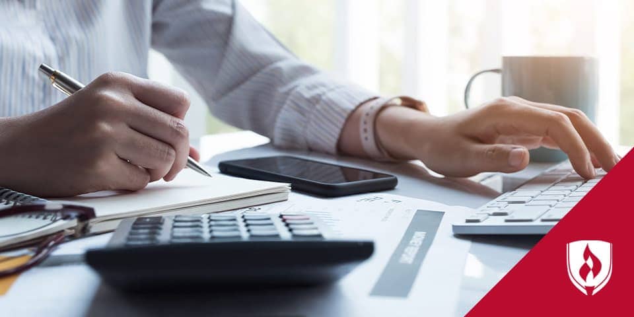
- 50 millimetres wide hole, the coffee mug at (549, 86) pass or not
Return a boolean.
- False
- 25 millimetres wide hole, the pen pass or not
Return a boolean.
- True
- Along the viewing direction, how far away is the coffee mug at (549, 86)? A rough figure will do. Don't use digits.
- Eight hundred fifty-seven millimetres
